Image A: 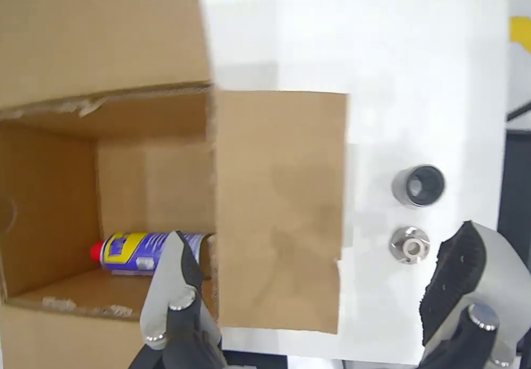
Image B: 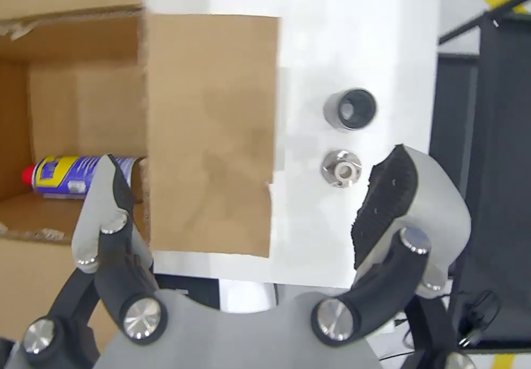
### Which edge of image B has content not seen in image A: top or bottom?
bottom

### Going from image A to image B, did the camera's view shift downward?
yes

